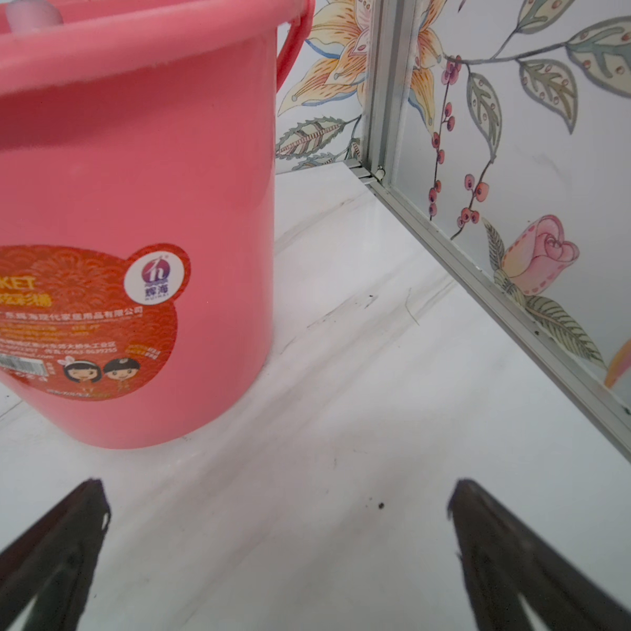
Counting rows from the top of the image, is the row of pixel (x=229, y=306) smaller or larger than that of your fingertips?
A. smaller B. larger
A

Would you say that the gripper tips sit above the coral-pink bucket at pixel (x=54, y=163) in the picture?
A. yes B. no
B

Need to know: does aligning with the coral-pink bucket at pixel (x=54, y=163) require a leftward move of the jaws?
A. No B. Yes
B

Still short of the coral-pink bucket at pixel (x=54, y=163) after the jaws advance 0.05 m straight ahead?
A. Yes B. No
B

